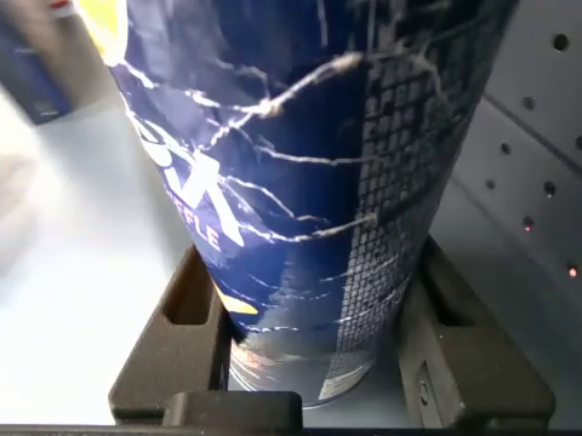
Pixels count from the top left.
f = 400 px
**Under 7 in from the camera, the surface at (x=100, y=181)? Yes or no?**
No.

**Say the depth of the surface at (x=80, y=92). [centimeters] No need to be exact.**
31 cm.

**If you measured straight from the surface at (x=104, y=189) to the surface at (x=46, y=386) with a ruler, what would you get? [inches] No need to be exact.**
5 in.

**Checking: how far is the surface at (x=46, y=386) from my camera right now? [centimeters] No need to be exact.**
19 cm.

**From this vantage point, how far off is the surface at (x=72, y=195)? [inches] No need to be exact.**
10 in.

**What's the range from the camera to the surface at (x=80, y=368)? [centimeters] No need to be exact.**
19 cm.

